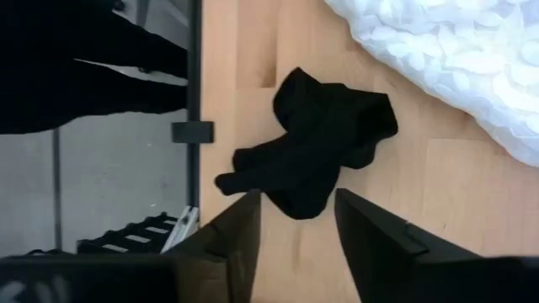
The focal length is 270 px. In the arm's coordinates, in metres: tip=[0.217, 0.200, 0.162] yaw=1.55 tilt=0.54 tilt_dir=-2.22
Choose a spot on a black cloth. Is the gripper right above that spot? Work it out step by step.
Black cloth: at (338, 119)
Where the gripper would land: (351, 168)
Offset right in the image ≈ -0.009 m
Offset up in the image ≈ 0.041 m
Image right, in the arm's axes = (cos(yaw), sin(yaw)) = (cos(1.55), sin(1.55)) = (0.021, 1.000)
Image up, in the arm's axes = (-sin(yaw), cos(yaw)) = (-1.000, 0.021)
Move = offset right * image right + offset up * image up = -0.009 * (0.021, 1.000) + 0.041 * (-1.000, 0.021) = (-0.041, -0.008) m
Target = tip + move = (0.217, 0.200) + (-0.041, -0.008) = (0.176, 0.192) m
Distance to move = sqrt((-0.041)^2 + (-0.008)^2) = 0.042 m
Lined up (within 0.02 m)? 0.042 >= 0.02, so no
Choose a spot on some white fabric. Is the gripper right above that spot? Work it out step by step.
White fabric: at (459, 45)
Where the gripper would land: (351, 168)
Offset right in the image ≈ 0.072 m
Offset up in the image ≈ 0.090 m
Image right, in the arm's axes = (cos(yaw), sin(yaw)) = (cos(1.55), sin(1.55)) = (0.021, 1.000)
Image up, in the arm's axes = (-sin(yaw), cos(yaw)) = (-1.000, 0.021)
Move = offset right * image right + offset up * image up = 0.072 * (0.021, 1.000) + 0.090 * (-1.000, 0.021) = (-0.088, 0.074) m
Target = tip + move = (0.217, 0.200) + (-0.088, 0.074) = (0.129, 0.274) m
Distance to move = sqrt((-0.088)^2 + 0.074^2) = 0.115 m
Lined up (within 0.02 m)? 0.115 >= 0.02, so no
